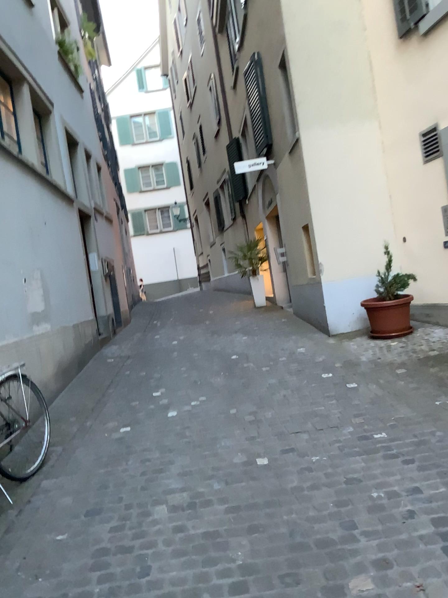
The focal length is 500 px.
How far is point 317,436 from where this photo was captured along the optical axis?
335 centimetres

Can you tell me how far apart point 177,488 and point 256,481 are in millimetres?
464

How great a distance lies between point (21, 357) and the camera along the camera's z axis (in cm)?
445

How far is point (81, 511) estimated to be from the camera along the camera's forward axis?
276 cm

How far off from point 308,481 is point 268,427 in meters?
0.91

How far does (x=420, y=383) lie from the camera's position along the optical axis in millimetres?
4109

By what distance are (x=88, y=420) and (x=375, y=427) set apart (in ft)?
8.13

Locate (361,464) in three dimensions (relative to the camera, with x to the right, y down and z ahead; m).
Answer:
(0.80, 0.99, 2.86)

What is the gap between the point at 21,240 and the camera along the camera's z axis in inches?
181

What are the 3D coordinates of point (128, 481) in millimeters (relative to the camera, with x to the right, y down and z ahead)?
(-584, 1164, 3064)

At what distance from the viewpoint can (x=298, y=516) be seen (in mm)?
2416

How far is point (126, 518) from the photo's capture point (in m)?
2.62

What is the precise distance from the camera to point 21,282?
14.8 ft

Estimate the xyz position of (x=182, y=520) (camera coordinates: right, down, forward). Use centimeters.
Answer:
(-21, 116, 252)

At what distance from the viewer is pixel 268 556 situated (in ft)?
7.05

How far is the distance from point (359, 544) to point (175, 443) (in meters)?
1.72
